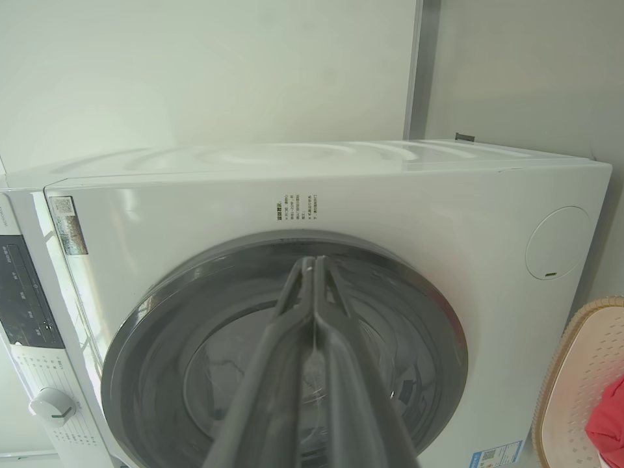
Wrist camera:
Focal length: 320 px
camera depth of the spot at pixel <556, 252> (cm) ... 45
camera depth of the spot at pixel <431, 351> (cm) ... 44
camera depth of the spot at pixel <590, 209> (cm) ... 44
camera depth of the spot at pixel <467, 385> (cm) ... 50
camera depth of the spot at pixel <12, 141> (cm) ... 90
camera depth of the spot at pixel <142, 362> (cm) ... 40
